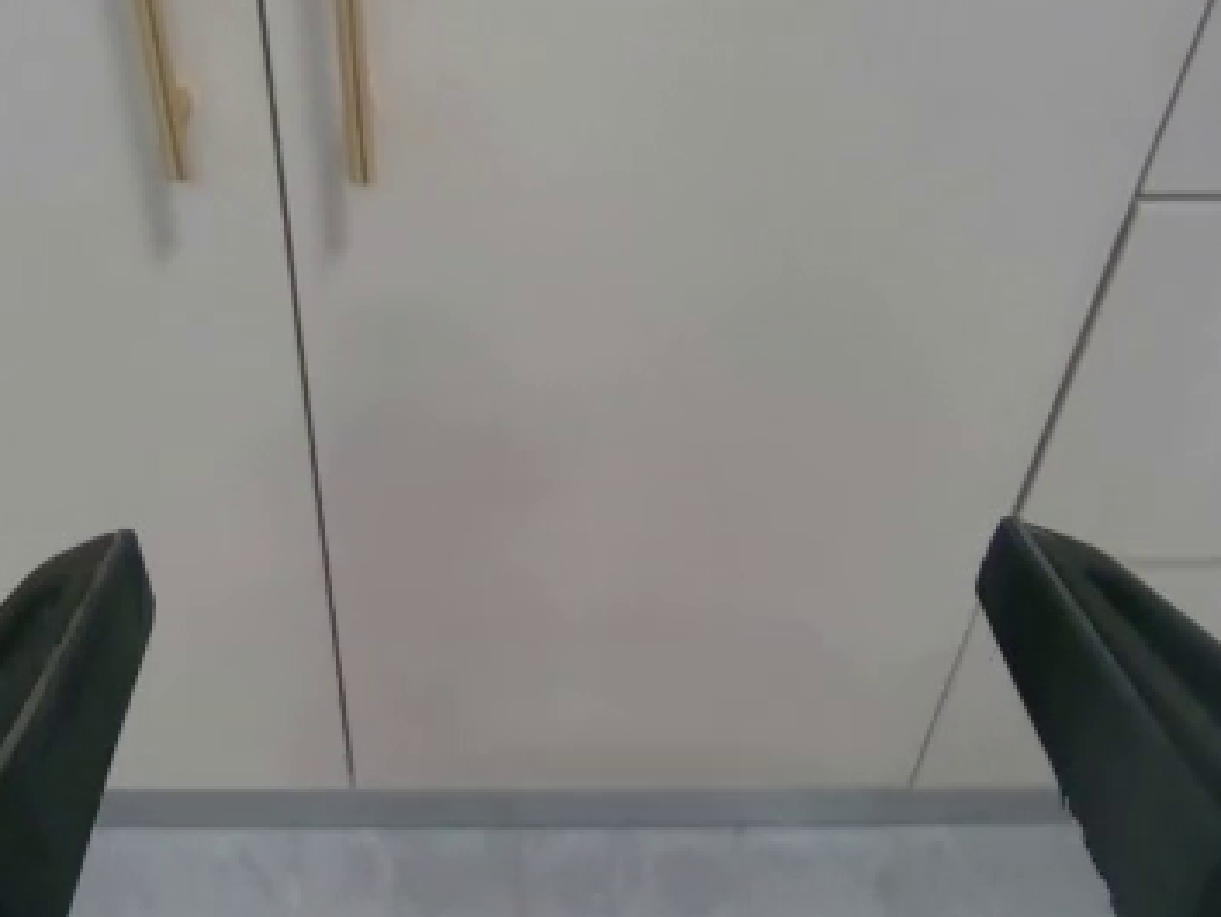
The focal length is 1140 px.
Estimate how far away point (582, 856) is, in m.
0.85
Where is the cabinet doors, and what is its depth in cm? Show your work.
Position in the image: (527, 327)
Endpoints: (316, 382), (1053, 382)
Span in pixels = 1053 - 316 = 737 px
Real span ≈ 37.9 cm
Distance from the camera = focal length × real span / span in pixels = 1140 × 37.9 / 737 = 58.6 cm
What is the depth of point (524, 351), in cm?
56.5
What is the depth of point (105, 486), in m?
0.62
